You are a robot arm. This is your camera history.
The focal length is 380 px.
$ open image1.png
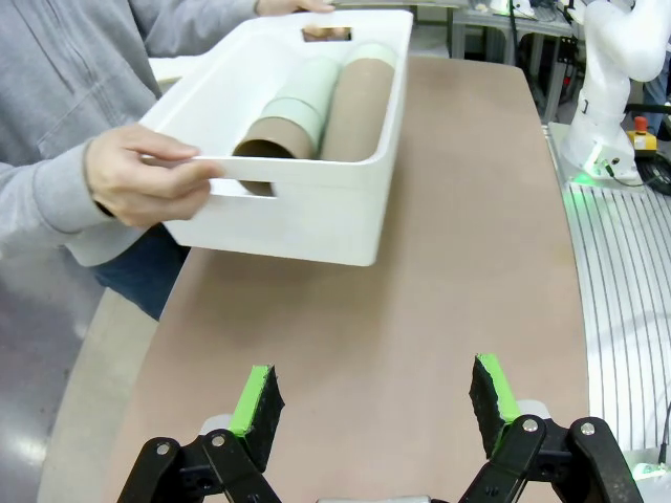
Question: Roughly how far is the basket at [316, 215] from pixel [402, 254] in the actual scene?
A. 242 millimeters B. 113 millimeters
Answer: A.

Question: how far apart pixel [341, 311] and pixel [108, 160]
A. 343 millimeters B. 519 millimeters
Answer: A.

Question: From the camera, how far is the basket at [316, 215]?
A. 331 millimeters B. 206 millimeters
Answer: A.

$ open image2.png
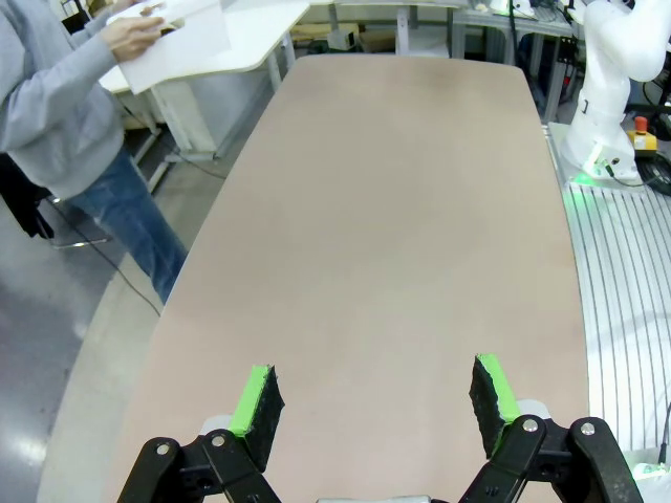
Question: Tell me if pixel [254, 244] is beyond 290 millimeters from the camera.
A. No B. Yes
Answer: B.

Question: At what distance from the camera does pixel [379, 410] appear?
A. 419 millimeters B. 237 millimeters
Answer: A.

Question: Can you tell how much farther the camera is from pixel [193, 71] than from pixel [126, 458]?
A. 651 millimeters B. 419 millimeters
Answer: A.

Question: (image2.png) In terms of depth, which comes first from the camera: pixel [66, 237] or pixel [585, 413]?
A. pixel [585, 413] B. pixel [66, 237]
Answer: A.

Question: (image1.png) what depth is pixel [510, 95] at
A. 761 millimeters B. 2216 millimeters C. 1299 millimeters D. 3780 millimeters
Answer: A.

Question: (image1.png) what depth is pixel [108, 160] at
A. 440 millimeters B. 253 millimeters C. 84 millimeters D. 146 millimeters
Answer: B.

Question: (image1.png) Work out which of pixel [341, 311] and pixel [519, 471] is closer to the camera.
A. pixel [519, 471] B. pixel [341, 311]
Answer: A.

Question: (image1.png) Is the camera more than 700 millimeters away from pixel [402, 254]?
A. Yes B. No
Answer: B.

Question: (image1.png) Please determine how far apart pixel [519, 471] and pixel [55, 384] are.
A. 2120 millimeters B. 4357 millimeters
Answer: A.

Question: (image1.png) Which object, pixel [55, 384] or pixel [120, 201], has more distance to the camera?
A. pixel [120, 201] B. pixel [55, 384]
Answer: B.

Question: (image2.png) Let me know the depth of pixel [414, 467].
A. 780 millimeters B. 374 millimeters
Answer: B.

